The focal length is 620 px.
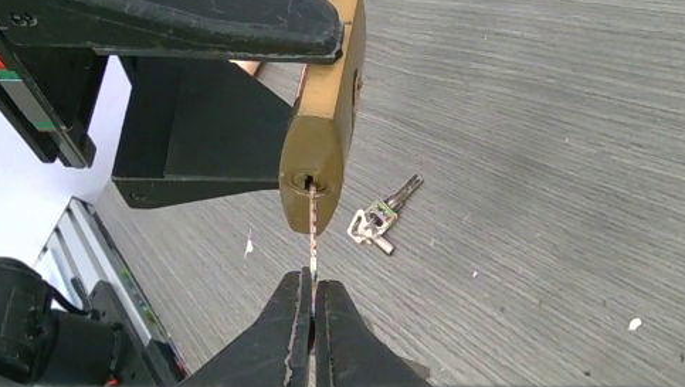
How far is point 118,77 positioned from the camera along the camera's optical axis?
0.727 m

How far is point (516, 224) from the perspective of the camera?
300 millimetres

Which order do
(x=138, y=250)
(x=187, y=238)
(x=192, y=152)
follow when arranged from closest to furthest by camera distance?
(x=192, y=152) → (x=187, y=238) → (x=138, y=250)

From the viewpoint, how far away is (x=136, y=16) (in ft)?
0.452

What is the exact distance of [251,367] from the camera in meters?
0.088

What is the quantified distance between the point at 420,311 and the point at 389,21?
21.9 cm

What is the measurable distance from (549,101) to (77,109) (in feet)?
0.749

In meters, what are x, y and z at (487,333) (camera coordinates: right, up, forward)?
(0.067, -0.066, 0.286)

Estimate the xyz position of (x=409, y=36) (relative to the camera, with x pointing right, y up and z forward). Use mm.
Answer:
(44, 105, 419)

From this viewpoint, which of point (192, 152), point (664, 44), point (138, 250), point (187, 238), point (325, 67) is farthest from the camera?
point (138, 250)

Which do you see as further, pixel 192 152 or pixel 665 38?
pixel 665 38

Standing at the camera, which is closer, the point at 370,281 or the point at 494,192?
the point at 494,192

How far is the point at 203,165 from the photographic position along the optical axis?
201 millimetres

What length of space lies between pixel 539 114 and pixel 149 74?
0.196 metres

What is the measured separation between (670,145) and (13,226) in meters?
0.720

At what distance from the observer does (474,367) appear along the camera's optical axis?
0.929 feet

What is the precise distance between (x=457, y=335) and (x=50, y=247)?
0.610m

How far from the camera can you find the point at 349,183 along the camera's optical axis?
0.401 meters

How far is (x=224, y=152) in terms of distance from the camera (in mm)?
203

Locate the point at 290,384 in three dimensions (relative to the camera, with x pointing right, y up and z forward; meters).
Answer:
(-0.007, -0.026, 0.082)

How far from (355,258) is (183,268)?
19.8 centimetres

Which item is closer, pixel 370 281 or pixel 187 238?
pixel 370 281

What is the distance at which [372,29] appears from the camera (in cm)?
45.1
